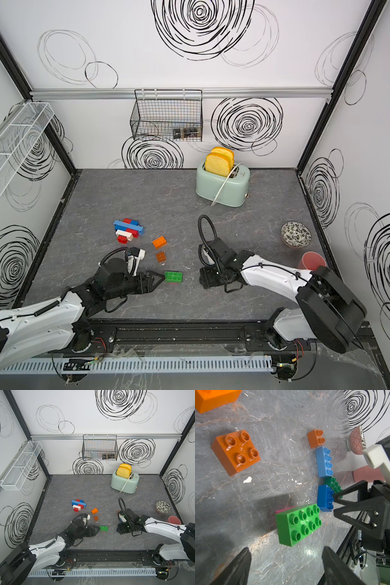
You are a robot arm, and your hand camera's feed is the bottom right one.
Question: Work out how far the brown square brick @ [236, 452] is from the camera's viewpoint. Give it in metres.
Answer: 0.098 metres

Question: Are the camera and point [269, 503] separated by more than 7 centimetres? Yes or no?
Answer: Yes

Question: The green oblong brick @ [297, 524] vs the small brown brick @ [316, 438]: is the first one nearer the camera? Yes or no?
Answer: Yes

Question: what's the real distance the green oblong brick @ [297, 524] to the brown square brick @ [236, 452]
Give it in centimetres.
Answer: 9.2 centimetres

